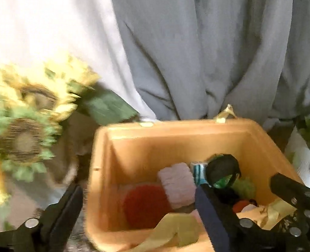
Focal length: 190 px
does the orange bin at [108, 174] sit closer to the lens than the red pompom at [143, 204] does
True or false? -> True
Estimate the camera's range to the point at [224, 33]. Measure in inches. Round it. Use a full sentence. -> Seen from the camera, the point at [224, 33] lies at a depth of 11 inches.
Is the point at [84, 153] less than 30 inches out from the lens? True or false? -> True
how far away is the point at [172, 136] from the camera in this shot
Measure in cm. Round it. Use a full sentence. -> Seen from the camera, the point at [172, 136] lies at a depth of 31 centimeters.
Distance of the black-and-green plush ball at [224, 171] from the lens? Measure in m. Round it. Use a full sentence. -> Measured from the camera, the black-and-green plush ball at [224, 171] is 0.28 meters away.
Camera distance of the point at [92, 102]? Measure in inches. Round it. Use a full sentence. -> The point at [92, 102] sits 11 inches from the camera.
